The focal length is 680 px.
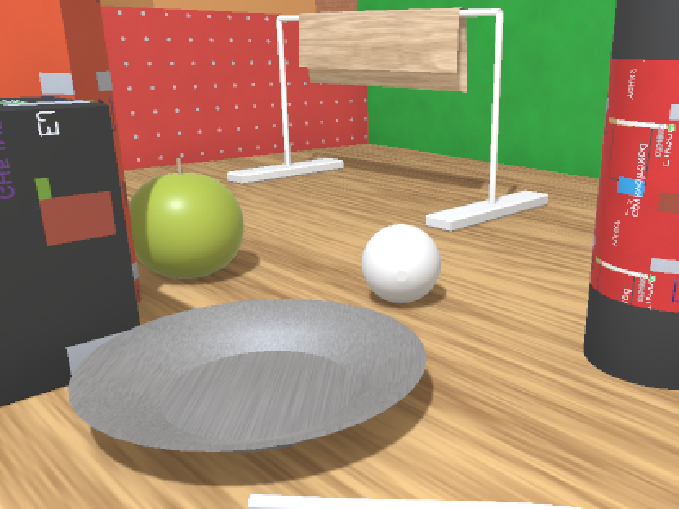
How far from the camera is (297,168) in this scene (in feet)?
2.891

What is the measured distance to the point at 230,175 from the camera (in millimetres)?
844

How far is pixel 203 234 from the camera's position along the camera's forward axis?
0.461m

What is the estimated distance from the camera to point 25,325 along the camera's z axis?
0.325 metres

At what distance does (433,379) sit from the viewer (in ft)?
1.084

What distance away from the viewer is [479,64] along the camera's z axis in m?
0.957

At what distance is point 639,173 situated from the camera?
29.3 centimetres

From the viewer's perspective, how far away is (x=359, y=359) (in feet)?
1.108

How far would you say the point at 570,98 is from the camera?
0.849 meters
